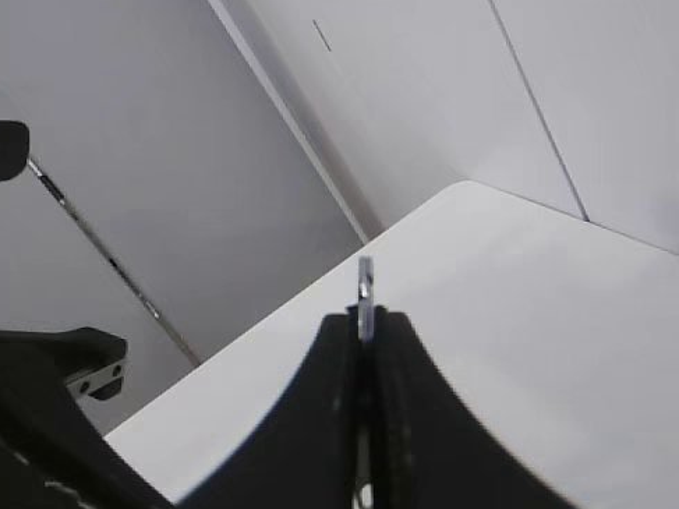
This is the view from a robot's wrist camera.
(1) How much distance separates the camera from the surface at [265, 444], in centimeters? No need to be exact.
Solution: 8 cm
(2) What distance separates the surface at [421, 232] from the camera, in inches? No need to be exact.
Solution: 28 in
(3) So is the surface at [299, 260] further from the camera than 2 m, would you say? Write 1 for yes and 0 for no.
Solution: 0
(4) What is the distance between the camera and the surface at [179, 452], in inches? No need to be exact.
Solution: 26 in
